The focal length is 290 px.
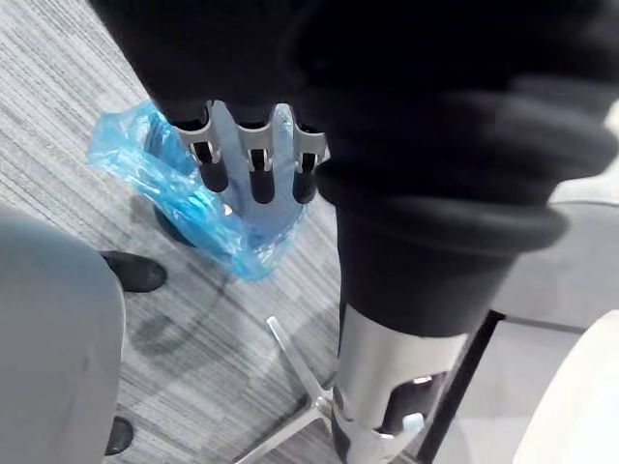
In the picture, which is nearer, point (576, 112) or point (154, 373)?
point (576, 112)

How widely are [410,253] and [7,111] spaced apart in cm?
65.8

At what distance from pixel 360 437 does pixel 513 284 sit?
772 mm

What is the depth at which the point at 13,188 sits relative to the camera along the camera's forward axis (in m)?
0.446

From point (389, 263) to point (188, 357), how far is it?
24.32 inches

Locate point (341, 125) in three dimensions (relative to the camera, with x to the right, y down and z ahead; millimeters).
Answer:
(5, -24, 60)

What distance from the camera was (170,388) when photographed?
1.838ft

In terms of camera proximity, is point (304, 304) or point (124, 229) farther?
point (304, 304)

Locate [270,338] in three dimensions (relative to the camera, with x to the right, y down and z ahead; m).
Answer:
(-0.104, 0.217, 0.658)

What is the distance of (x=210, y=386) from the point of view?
1.955ft

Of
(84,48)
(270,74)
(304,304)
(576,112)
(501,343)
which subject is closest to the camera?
(576,112)

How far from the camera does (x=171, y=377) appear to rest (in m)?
0.561

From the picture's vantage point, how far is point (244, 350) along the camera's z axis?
0.628 m

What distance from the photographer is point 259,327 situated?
2.117ft

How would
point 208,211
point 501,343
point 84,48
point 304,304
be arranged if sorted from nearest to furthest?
1. point 208,211
2. point 84,48
3. point 304,304
4. point 501,343

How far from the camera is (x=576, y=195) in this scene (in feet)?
1.333

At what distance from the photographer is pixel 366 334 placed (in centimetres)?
7.9

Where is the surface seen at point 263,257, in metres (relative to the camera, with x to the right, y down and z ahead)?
(-0.066, 0.019, 0.365)

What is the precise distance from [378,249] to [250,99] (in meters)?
0.053

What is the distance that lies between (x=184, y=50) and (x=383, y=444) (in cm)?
12.7

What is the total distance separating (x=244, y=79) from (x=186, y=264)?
559mm

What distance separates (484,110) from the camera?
4.8 centimetres

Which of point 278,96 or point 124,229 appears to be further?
point 124,229
